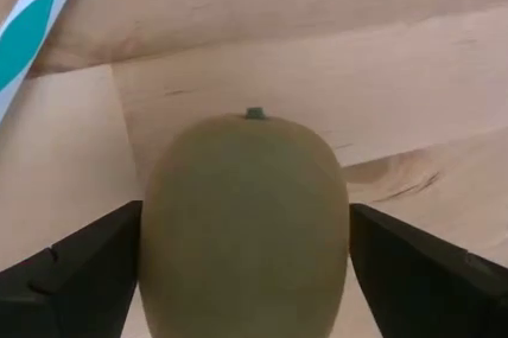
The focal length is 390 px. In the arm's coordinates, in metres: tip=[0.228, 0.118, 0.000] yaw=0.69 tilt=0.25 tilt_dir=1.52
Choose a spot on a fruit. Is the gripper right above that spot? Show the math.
Fruit: at (242, 259)
Spot straight below the gripper: (254, 215)
Error right in the picture ≈ -0.008 m
Error up in the picture ≈ -0.002 m
Picture right, in the arm's axes = (cos(yaw), sin(yaw)) = (cos(0.69), sin(0.69)) = (0.771, 0.637)
Picture up, in the arm's axes = (-sin(yaw), cos(yaw)) = (-0.637, 0.771)
Move = error right × picture right + error up × picture up = -0.008 × (0.771, 0.637) + (-0.002) × (-0.637, 0.771) = (-0.005, -0.007) m
Goal = tip + move = (0.228, 0.118) + (-0.005, -0.007) = (0.223, 0.111) m
Length of the move = √((-0.005)² + (-0.007)²) = 0.009 m
Lined up (within 0.02 m)? 0.009 < 0.02, so yes
